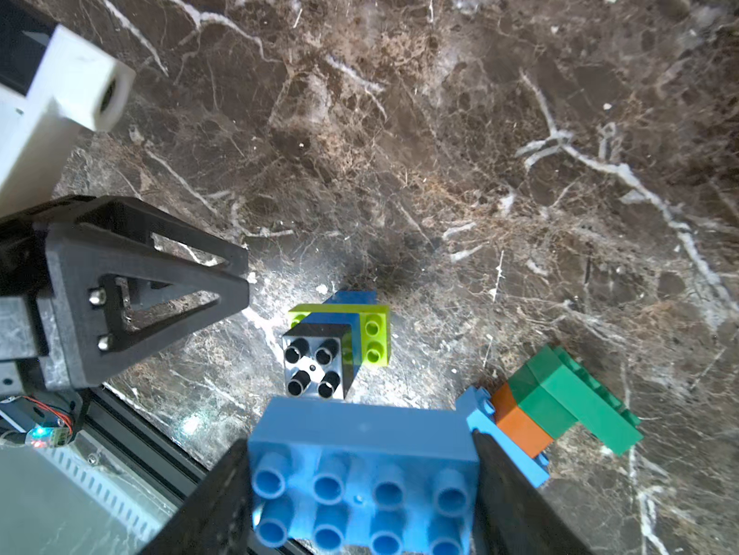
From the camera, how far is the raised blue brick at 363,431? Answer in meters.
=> The depth is 0.091 meters.
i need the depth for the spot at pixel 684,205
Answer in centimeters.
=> It's about 19.8 centimeters away.
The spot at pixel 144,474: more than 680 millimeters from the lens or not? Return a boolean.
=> false
